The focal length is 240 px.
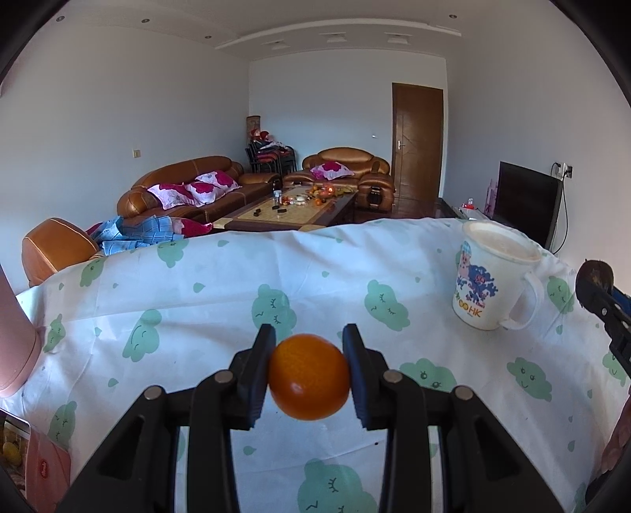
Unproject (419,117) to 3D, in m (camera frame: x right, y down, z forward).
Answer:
(1.835, -2.539, 3.118)

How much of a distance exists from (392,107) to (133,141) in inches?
149.01

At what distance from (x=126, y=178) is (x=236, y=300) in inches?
107.42

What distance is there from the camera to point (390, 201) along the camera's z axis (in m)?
2.958

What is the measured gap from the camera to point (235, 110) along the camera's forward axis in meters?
3.401

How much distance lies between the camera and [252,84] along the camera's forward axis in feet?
11.434

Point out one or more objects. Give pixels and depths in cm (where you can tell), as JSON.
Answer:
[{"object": "coffee table", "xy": [292, 213], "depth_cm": 159.5}, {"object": "pink box", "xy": [36, 474]}, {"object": "mug", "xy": [491, 276], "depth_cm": 18.1}, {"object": "orange tangerine", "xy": [308, 377], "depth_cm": 8.6}, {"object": "dark fruit", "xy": [596, 276]}, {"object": "cloth-covered table", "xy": [221, 300], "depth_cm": 24.5}]

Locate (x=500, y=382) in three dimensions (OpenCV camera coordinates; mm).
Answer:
(172, 101, 147)

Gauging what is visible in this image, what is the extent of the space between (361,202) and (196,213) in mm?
2011

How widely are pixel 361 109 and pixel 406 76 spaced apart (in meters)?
1.052

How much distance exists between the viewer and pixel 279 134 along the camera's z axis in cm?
386.9

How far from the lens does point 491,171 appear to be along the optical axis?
1951mm

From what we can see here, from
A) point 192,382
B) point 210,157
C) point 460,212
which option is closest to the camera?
point 192,382

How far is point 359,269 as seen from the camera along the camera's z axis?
27.0 cm

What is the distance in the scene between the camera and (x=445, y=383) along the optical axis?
160 millimetres

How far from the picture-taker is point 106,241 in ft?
3.008

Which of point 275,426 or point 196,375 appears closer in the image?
point 275,426

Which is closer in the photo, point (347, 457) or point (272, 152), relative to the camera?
point (347, 457)
